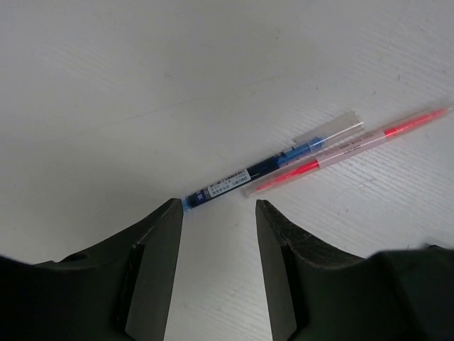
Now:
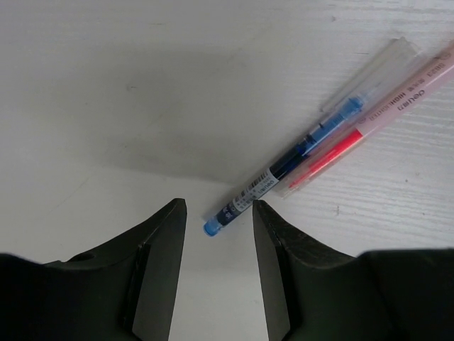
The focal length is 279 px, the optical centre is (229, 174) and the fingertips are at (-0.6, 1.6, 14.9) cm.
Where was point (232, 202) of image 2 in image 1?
[207, 187]
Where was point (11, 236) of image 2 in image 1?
out of view
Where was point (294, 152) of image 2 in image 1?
[272, 161]
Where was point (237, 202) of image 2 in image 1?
[211, 187]
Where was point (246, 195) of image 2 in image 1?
[221, 183]
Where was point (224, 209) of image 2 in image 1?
[198, 191]
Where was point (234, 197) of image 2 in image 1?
[210, 184]
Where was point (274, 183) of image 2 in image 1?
[247, 180]
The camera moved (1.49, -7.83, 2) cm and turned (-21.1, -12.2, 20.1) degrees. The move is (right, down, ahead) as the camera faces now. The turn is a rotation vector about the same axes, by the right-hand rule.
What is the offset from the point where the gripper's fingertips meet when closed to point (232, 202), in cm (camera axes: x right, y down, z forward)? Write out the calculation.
In image 1: (207, 187)
Lens distortion: small
Corrected for the turn = (207, 187) rotated by (21.1, 12.2, -20.1) degrees = (254, 79)
Disparity in y = 79 - 202 = -123 px
Pixels from centre = 79 - 174 = -95 px
Depth = (focal length * move down - pixels from centre * move ahead) / disparity = (279 * (-7.83) - (-95) * 2) / (-123) = (-2184.57 - (-190)) / (-123) = -1994.57 / (-123) = 16.2 cm
Right of the camera = (x - centre x) * depth / focal length = (232 - 229) * 16.2 / 279 = 0.2 cm
Down from the camera = (y - centre y) * depth / focal length = (202 - 174) * 16.2 / 279 = 1.6 cm
Offset = (right, down, depth) - fingertips = (0.2, 1.6, 16.2) - (-0.6, 1.6, 14.9) = (0.8, 0.0, 1.3) cm
Between the fingers? maybe
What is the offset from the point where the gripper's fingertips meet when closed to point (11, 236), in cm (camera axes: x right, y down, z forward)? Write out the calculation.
In image 1: out of view, so can't triangulate
Depth by eye: about 21.7 cm
Right of the camera: about -17.2 cm
Down from the camera: about 4.9 cm
Offset = (right, down, depth) - fingertips = (-17.2, 4.9, 21.7) - (-0.6, 1.6, 14.9) = (-16.6, 3.3, 6.8) cm
Between the fingers? no
